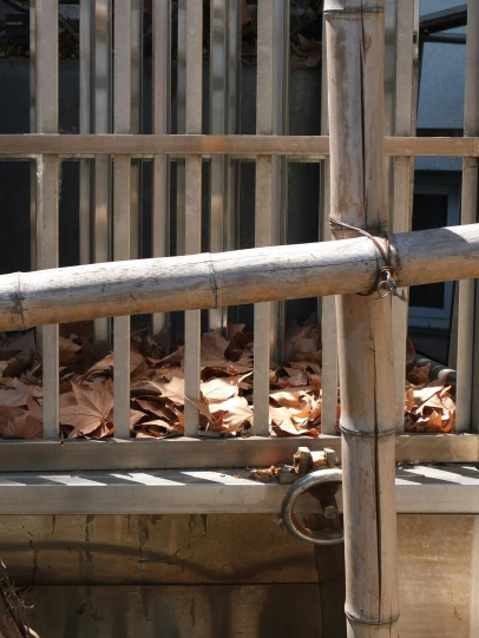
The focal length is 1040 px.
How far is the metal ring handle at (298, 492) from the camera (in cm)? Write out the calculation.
Edges: (318, 469), (318, 545)
Physical size ≈ 18.9 cm
Size in the image = 545 - 469 = 76 px
Depth = focal length · physical size / size in the image = 1040 · 18.9 / 76 = 258.6 cm
